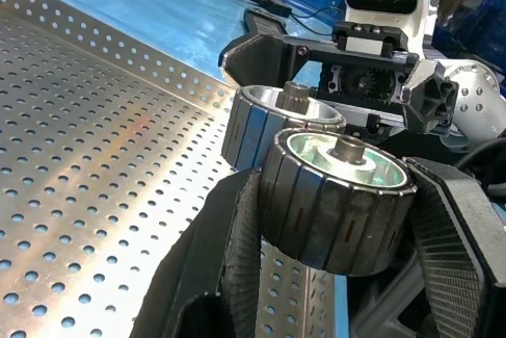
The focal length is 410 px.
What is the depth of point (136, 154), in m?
0.350
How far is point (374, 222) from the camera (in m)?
0.081
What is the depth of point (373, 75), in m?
0.210
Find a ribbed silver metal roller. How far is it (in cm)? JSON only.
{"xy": [335, 201], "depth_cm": 8.0}
